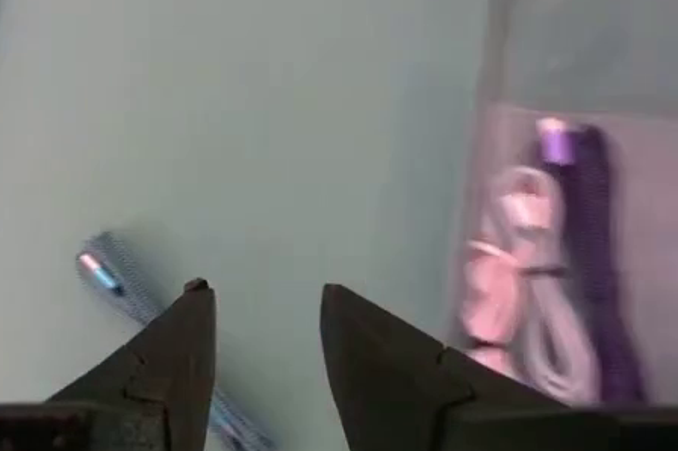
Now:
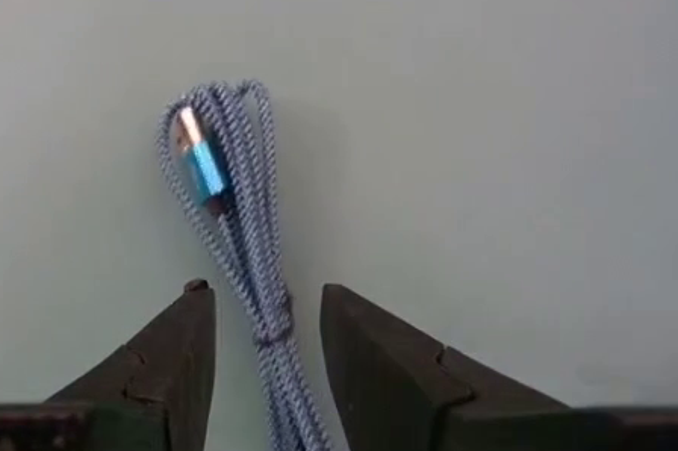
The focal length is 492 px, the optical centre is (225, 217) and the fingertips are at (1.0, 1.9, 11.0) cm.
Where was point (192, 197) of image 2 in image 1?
[98, 292]
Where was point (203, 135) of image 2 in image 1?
[97, 264]
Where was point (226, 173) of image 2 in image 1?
[114, 278]
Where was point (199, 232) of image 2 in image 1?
[106, 307]
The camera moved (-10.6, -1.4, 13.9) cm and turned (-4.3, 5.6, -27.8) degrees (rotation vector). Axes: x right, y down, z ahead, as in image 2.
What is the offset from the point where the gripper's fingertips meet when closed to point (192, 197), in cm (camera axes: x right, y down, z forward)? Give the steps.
Match in image 1: (98, 292)
Lens distortion: small
With the camera's turn undone = (98, 292) rotated by (4.3, -5.6, 27.8) degrees = (35, 177)
Disparity in x = 35 - 192 = -157 px
Pixels from centre = 35 - 225 = -190 px
Depth = (focal length * move right - pixels from centre * move ahead) / disparity = (492 * (-10.6) - (-190) * 13.9) / (-157) = (-5215.2 - (-2641)) / (-157) = -2574.2 / (-157) = 16.4 cm
Right of the camera = (x - centre x) * depth / focal length = (192 - 225) * 16.4 / 492 = -1.1 cm
Down from the camera = (y - centre y) * depth / focal length = (197 - 217) * 16.4 / 492 = -0.7 cm
From the fingertips = (right, down, depth) - fingertips = (-1.1, -0.7, 16.4) - (1.0, 1.9, 11.0) = (-2.1, -2.6, 5.4) cm
Between the fingers? no
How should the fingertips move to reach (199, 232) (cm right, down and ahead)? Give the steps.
Match in image 1: (106, 307)
Lens distortion: small
With the camera's turn undone = (106, 307) rotated by (4.3, -5.6, 27.8) degrees = (36, 194)
Disparity in x = 36 - 199 = -163 px
Pixels from centre = 36 - 225 = -189 px
Depth = (focal length * move right - pixels from centre * move ahead) / disparity = (492 * (-10.6) - (-189) * 13.9) / (-163) = (-5215.2 - (-2627.1)) / (-163) = -2588.1 / (-163) = 15.9 cm
Right of the camera = (x - centre x) * depth / focal length = (199 - 225) * 15.9 / 492 = -0.8 cm
Down from the camera = (y - centre y) * depth / focal length = (232 - 217) * 15.9 / 492 = 0.5 cm
From the fingertips = (right, down, depth) - fingertips = (-0.8, 0.5, 15.9) - (1.0, 1.9, 11.0) = (-1.8, -1.4, 4.9) cm
Between the fingers? no
